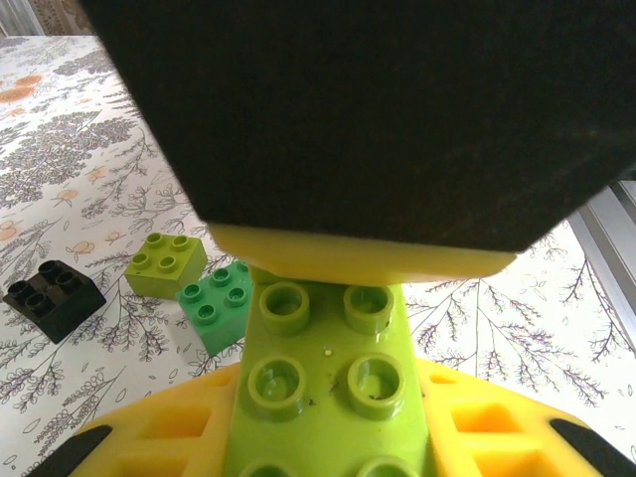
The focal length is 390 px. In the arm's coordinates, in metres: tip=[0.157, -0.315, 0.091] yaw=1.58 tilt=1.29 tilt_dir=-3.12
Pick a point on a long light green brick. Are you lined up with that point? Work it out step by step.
Long light green brick: at (318, 378)
Spot straight below the gripper: (328, 380)
Error right in the image ≈ 0.000 m
Error up in the image ≈ -0.014 m
Image right, in the arm's axes = (cos(yaw), sin(yaw)) = (cos(1.58), sin(1.58)) = (-0.009, 1.000)
Image up, in the arm's axes = (-sin(yaw), cos(yaw)) = (-1.000, -0.009)
Move = error right × image right + error up × image up = 0.000 × (-0.009, 1.000) + (-0.014) × (-1.000, -0.009) = (0.014, 0.000) m
New position = tip + move = (0.157, -0.315) + (0.014, 0.000) = (0.171, -0.315) m
Distance to move = √(0.014² + 0.000²) = 0.014 m
Lined up (within 0.02 m)? 0.014 < 0.02, so yes
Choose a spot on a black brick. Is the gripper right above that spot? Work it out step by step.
Black brick: at (52, 295)
Spot straight below the gripper: (328, 380)
Error right in the image ≈ -0.143 m
Error up in the image ≈ 0.079 m
Image right, in the arm's axes = (cos(yaw), sin(yaw)) = (cos(1.58), sin(1.58)) = (-0.009, 1.000)
Image up, in the arm's axes = (-sin(yaw), cos(yaw)) = (-1.000, -0.009)
Move = error right × image right + error up × image up = -0.143 × (-0.009, 1.000) + 0.079 × (-1.000, -0.009) = (-0.078, -0.144) m
New position = tip + move = (0.157, -0.315) + (-0.078, -0.144) = (0.079, -0.459) m
Distance to move = √((-0.078)² + (-0.144)²) = 0.164 m
Lined up (within 0.02 m)? 0.164 ≥ 0.02, so no
